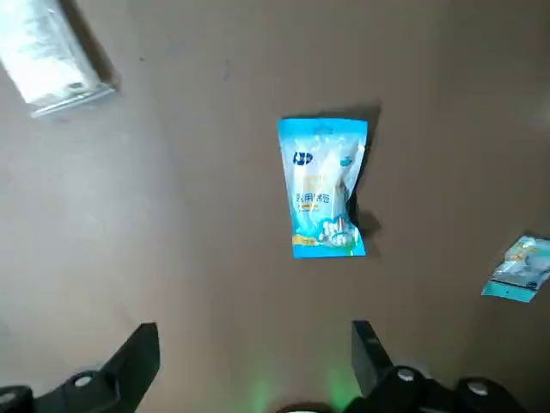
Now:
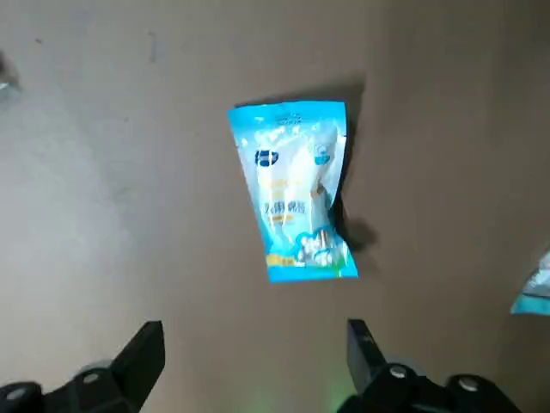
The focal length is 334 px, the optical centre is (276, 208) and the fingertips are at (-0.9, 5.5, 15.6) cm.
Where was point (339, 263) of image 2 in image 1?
[351, 245]
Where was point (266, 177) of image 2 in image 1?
[301, 173]
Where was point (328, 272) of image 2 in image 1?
[342, 251]
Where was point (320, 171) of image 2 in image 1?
[344, 171]
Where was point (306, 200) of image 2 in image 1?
[330, 193]
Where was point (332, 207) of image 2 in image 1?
[348, 201]
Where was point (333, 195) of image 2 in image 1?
[350, 191]
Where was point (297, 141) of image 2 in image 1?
[328, 147]
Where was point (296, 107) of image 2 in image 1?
[330, 122]
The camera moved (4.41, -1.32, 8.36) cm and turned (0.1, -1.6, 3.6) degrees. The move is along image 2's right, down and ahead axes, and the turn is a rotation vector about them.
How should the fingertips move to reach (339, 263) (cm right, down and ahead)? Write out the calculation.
In image 1: (351, 245)
Lens distortion: small
With the camera's turn undone = (351, 245) rotated by (-0.1, 1.6, -3.6) degrees = (363, 241)
Disparity in x = 363 - 339 = 24 px
Pixels from centre = 363 - 276 = 87 px
Depth = (focal length * move right - pixels from centre * move ahead) / disparity = (334 * 4.41 - 87 * 8.36) / 24 = (1472.94 - 727.32) / 24 = 745.62 / 24 = 31.1 cm
Right of the camera = (x - centre x) * depth / focal length = (339 - 276) * 31.1 / 334 = 5.9 cm
Down from the camera = (y - centre y) * depth / focal length = (263 - 208) * 31.1 / 334 = 5.1 cm
Offset = (right, down, depth) - fingertips = (5.9, 5.1, 31.1) - (-0.9, 5.5, 15.6) = (6.8, -0.4, 15.5) cm
Between the fingers? no
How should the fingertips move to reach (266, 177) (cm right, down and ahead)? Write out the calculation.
In image 1: (301, 173)
Lens distortion: small
With the camera's turn undone = (301, 173) rotated by (-0.1, 1.6, -3.6) degrees = (308, 172)
Disparity in x = 308 - 266 = 42 px
Pixels from centre = 308 - 276 = 32 px
Depth = (focal length * move right - pixels from centre * move ahead) / disparity = (334 * 4.41 - 32 * 8.36) / 42 = (1472.94 - 267.52) / 42 = 1205.42 / 42 = 28.7 cm
Right of the camera = (x - centre x) * depth / focal length = (266 - 276) * 28.7 / 334 = -0.9 cm
Down from the camera = (y - centre y) * depth / focal length = (177 - 208) * 28.7 / 334 = -2.7 cm
Offset = (right, down, depth) - fingertips = (-0.9, -2.7, 28.7) - (-0.9, 5.5, 15.6) = (0.0, -8.2, 13.1) cm
Between the fingers? no
